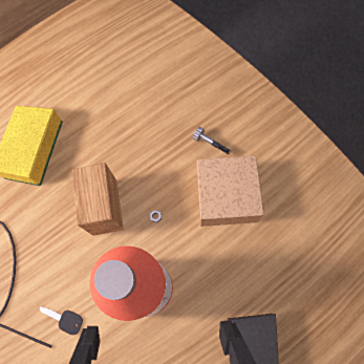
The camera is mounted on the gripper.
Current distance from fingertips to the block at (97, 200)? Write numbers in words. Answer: Twenty-one centimetres
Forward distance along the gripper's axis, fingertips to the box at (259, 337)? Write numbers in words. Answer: Twelve centimetres
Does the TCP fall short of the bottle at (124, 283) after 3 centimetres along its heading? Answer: Yes
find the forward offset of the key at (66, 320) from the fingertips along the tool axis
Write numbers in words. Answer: Eighteen centimetres
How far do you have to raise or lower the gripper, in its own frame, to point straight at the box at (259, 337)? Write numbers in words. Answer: Down: eleven centimetres
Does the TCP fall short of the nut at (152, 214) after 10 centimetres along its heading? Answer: Yes
